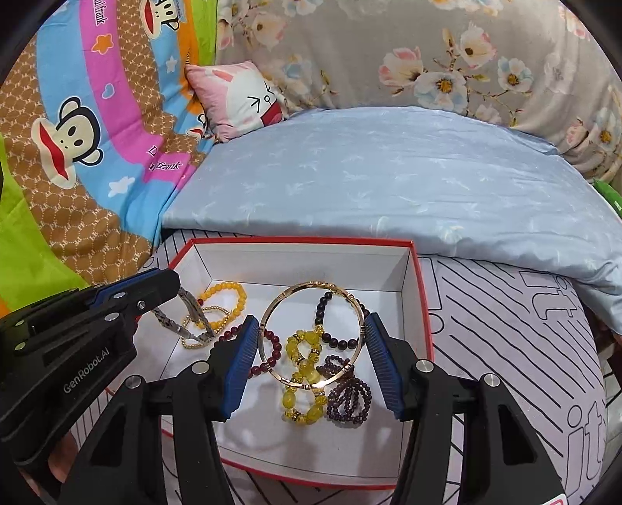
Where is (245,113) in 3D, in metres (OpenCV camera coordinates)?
(-0.238, -0.528, 0.721)

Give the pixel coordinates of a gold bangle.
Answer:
(268, 311)

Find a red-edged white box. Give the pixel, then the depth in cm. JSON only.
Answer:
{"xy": [422, 295], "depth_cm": 15.4}

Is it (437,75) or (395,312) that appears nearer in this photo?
(395,312)

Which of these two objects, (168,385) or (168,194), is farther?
(168,194)

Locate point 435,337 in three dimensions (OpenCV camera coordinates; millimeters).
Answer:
(112, 69, 191)

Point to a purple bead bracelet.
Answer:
(350,400)

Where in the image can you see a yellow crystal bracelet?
[303,373]

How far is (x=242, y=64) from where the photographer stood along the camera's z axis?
723mm

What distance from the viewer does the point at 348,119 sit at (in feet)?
2.36

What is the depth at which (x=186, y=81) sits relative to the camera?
587mm

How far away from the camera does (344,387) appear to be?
164 mm

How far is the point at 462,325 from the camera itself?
0.19 metres

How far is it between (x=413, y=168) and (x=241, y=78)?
0.74 meters

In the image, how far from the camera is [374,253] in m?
0.21

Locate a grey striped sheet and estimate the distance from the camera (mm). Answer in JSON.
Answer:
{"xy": [505, 330], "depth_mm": 175}

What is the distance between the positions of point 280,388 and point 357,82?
1.02 m

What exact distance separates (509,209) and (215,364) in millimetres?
411

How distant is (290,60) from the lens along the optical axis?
0.73 m

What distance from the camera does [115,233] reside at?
1.100ft

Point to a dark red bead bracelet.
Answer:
(276, 346)

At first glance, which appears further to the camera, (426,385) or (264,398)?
(264,398)

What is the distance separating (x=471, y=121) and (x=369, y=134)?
1.634ft
